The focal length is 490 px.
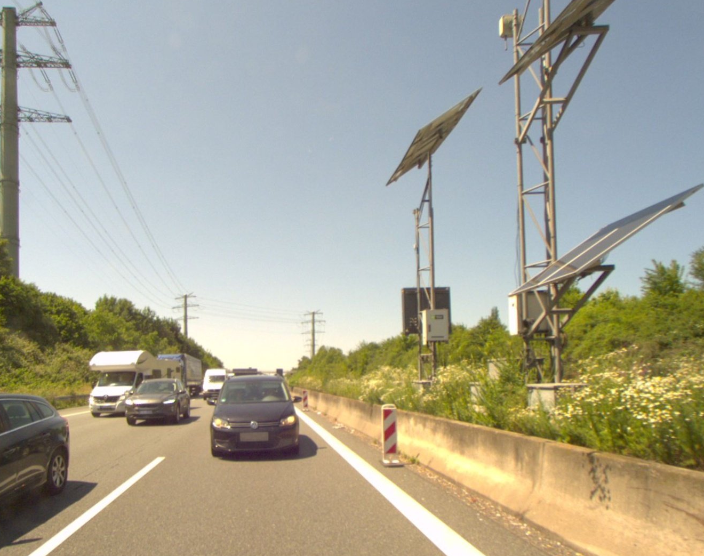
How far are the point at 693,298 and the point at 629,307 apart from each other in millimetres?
11537

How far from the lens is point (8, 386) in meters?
25.7

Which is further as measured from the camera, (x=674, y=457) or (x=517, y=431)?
(x=517, y=431)

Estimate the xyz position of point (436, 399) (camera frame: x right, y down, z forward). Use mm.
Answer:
(1623, 2471, 9972)

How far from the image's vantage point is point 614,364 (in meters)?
39.1

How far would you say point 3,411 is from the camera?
193 inches

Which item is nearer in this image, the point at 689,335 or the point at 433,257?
the point at 433,257

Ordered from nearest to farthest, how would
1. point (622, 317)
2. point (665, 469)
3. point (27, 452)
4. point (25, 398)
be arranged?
point (665, 469)
point (27, 452)
point (25, 398)
point (622, 317)

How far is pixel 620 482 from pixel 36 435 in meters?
6.29

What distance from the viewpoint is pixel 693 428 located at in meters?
4.21

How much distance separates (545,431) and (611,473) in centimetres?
106

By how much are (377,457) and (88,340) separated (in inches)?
2343

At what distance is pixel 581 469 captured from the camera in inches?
178

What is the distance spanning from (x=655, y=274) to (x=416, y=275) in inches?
1459

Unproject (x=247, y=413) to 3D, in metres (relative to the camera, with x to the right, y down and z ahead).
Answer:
(-2.05, 2.60, 8.98)

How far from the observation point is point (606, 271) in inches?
209

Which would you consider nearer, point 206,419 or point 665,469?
point 665,469

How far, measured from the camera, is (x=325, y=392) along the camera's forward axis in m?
22.8

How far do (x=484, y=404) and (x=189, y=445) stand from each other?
294 inches

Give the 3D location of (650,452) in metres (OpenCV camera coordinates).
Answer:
(2.23, 1.37, 4.02)

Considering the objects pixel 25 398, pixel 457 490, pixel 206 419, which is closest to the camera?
pixel 457 490

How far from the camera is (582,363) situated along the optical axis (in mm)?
42077

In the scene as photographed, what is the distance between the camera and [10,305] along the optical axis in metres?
39.9
